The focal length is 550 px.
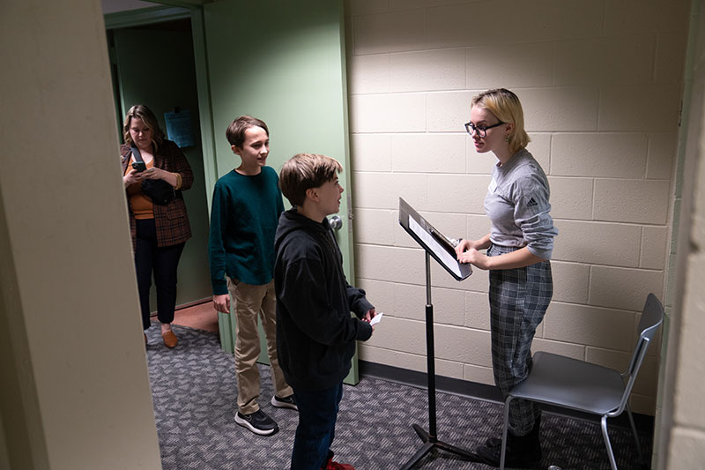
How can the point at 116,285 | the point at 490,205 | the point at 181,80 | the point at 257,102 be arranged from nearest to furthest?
the point at 116,285
the point at 490,205
the point at 257,102
the point at 181,80

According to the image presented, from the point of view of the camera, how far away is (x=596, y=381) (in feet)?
6.89

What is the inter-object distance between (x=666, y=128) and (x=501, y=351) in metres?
1.14

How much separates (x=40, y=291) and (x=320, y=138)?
2.30 meters

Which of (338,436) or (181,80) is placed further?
(181,80)

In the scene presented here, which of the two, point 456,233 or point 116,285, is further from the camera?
point 456,233

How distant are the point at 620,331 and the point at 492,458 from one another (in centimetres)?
83

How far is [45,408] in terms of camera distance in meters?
0.74

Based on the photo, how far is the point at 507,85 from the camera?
8.38 ft

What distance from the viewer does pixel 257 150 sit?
8.30 feet

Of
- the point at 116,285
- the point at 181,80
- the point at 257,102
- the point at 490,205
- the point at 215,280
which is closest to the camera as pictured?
the point at 116,285

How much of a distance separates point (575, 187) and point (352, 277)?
1.24 m

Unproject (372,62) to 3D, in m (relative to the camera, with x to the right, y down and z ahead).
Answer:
(0.10, -0.91, 2.86)

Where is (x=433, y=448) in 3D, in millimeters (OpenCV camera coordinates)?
(365, 965, 2471)

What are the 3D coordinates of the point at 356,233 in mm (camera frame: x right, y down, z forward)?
(22, -10, 3088)

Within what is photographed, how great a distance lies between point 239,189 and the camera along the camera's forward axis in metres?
2.57

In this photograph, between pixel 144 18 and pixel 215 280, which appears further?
pixel 144 18

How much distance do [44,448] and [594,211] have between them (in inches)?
91.2

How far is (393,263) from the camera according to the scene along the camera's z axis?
3014 millimetres

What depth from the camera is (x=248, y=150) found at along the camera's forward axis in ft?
8.29

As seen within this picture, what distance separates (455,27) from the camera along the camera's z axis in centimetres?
262

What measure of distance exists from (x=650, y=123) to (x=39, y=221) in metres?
2.32

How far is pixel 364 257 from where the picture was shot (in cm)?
310
